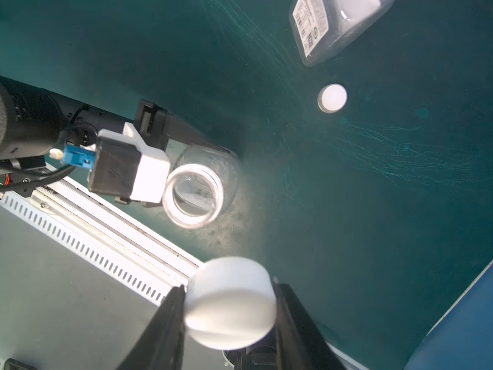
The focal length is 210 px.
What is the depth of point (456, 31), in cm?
31.2
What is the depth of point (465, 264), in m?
0.36
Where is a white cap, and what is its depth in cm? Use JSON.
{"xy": [230, 312], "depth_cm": 7.9}
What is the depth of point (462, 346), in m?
0.36
